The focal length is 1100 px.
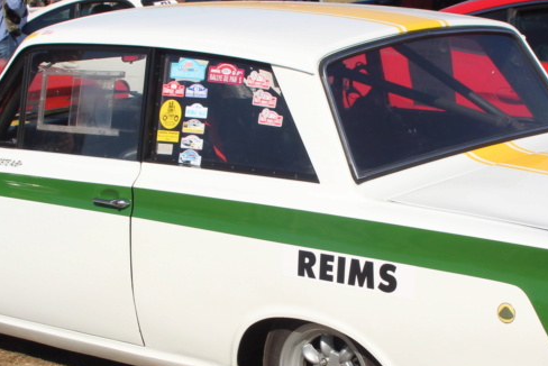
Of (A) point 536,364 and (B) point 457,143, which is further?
(B) point 457,143

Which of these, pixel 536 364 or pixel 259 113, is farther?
pixel 259 113

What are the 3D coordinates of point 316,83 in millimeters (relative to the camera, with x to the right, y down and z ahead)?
(151, -354, 3956)

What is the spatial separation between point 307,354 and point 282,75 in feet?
3.34

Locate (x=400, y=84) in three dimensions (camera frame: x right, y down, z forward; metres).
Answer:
(0.49, -0.38, 4.25)

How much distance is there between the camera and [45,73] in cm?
484

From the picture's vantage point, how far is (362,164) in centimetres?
386

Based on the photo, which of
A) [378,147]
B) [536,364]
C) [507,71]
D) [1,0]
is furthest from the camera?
[1,0]

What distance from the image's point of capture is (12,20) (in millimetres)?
21238

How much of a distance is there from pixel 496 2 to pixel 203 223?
3561mm

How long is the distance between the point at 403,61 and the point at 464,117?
1.08 feet

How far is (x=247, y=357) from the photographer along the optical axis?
4206 mm

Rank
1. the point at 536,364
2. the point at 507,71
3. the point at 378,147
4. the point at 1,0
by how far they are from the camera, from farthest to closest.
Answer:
the point at 1,0, the point at 507,71, the point at 378,147, the point at 536,364

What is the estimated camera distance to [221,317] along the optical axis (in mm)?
4089

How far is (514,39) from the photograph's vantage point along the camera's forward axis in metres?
4.92

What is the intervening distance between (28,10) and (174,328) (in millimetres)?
11021

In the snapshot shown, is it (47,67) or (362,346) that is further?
(47,67)

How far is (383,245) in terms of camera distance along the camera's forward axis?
361 cm

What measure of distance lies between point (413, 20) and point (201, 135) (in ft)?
3.34

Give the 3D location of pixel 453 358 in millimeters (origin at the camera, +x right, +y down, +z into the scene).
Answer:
(576, 565, 3505)

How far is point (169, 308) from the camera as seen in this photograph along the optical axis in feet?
13.9

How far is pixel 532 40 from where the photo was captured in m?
6.74

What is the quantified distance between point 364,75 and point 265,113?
1.31ft
